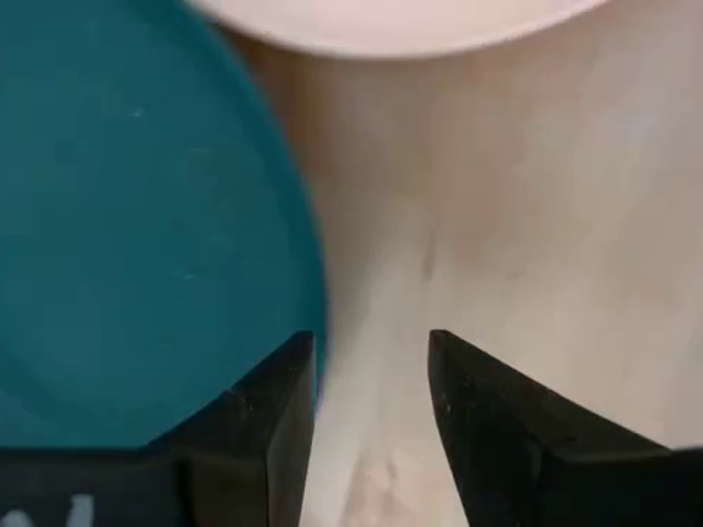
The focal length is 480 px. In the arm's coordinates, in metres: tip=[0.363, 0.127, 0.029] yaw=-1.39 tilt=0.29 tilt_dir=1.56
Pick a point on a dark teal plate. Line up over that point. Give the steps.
Dark teal plate: at (95, 270)
Spot straight below the gripper: (400, 301)
Offset right in the picture: about -0.087 m
Offset up in the picture: about 0.008 m
Picture right, in the arm's axes = (cos(yaw), sin(yaw)) = (cos(-1.39), sin(-1.39)) = (0.180, -0.984)
Picture up, in the arm's axes = (-sin(yaw), cos(yaw)) = (0.984, 0.180)
Move = offset right * picture right + offset up * picture up = -0.087 * (0.180, -0.984) + 0.008 * (0.984, 0.180) = (-0.008, 0.087) m
Goal = tip + move = (0.363, 0.127) + (-0.008, 0.087) = (0.355, 0.214) m
Length of the move = sqrt((-0.008)^2 + 0.087^2) = 0.087 m
Lined up to begin with (within 0.02 m)? 0.087 >= 0.02, so no
